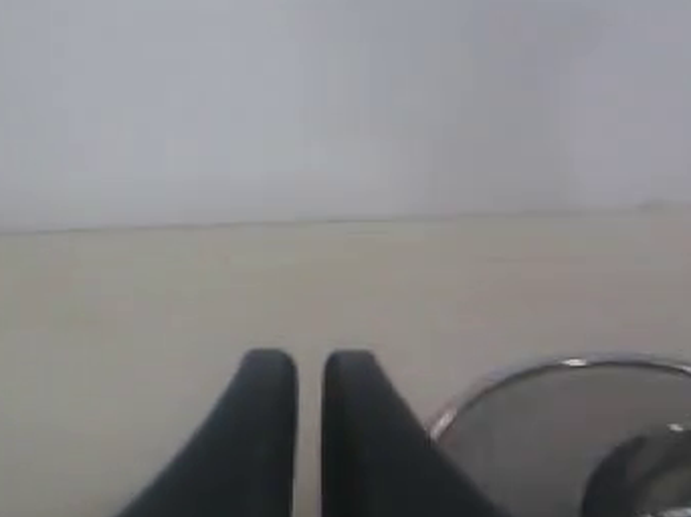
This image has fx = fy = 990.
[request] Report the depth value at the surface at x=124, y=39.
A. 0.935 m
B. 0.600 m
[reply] B. 0.600 m
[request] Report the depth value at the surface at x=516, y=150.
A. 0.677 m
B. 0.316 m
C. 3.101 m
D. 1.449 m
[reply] A. 0.677 m
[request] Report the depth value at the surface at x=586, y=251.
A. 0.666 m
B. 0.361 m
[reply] A. 0.666 m
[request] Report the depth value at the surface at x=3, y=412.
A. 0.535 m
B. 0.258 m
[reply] A. 0.535 m
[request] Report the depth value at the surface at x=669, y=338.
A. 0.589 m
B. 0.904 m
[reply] A. 0.589 m
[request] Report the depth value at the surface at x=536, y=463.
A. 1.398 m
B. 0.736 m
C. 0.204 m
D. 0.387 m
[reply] D. 0.387 m
